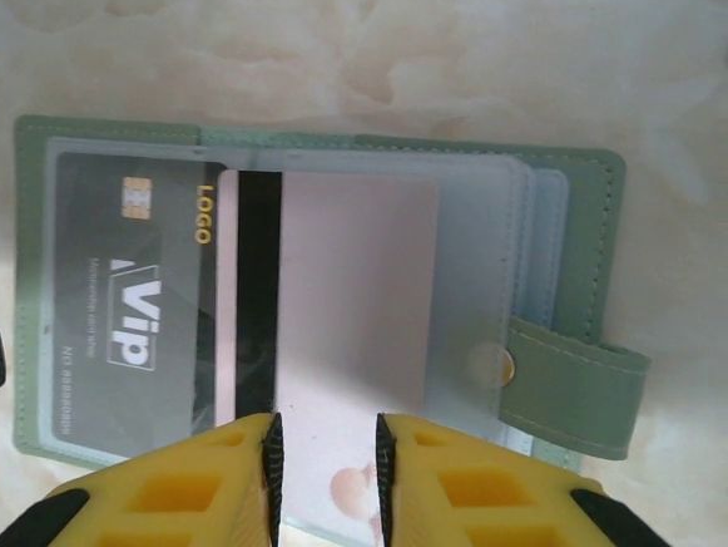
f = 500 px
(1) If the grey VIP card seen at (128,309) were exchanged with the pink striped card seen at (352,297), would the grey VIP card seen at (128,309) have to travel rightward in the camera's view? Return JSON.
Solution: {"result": "yes"}
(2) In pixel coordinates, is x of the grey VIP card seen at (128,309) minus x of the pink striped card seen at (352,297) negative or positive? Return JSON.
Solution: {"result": "negative"}
